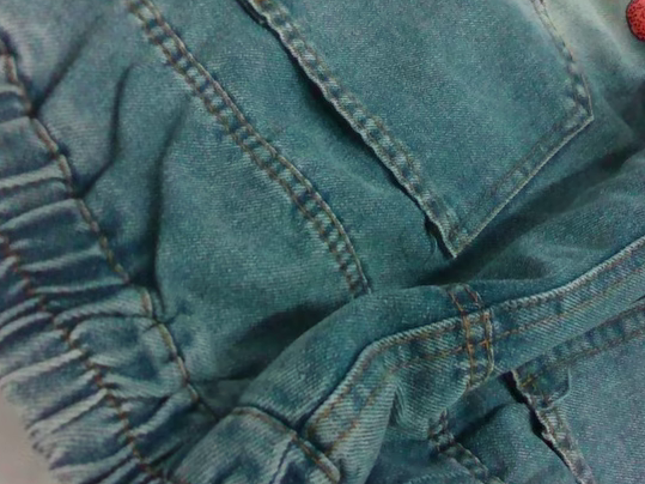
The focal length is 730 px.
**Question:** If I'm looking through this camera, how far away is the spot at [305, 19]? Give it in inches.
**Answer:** 10.4 in from the camera.

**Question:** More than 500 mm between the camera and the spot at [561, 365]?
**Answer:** no

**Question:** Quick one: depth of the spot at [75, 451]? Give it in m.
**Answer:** Approximately 0.179 m.

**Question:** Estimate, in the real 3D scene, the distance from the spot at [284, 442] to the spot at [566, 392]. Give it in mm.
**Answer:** Best guess: 121 mm.

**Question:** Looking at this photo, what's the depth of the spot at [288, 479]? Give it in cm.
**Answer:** I'd estimate 18.1 cm.

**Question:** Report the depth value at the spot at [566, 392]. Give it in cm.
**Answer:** Around 25.9 cm.

